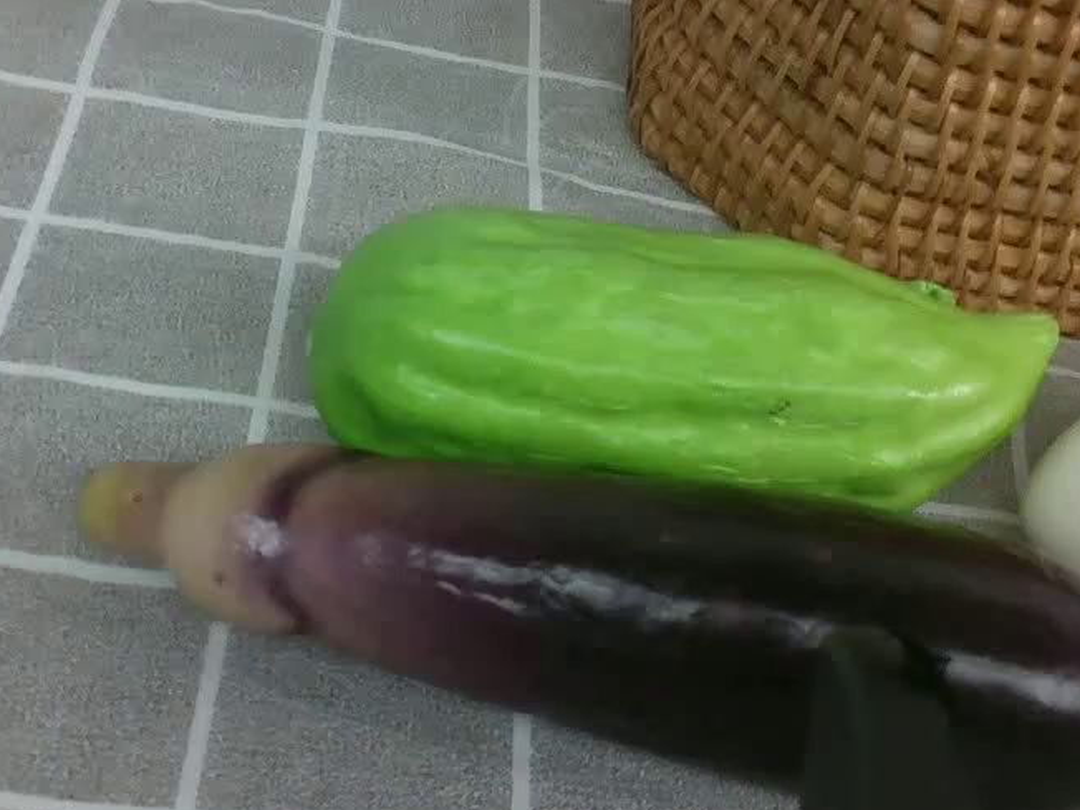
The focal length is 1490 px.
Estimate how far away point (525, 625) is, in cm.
20.7
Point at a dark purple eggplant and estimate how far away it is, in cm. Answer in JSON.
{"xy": [618, 605], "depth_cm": 20.5}
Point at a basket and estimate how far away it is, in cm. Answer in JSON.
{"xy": [1075, 50], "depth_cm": 28.4}
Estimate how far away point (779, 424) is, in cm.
24.1
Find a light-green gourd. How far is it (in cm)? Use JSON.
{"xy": [537, 340], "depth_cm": 23.9}
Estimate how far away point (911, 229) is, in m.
0.313
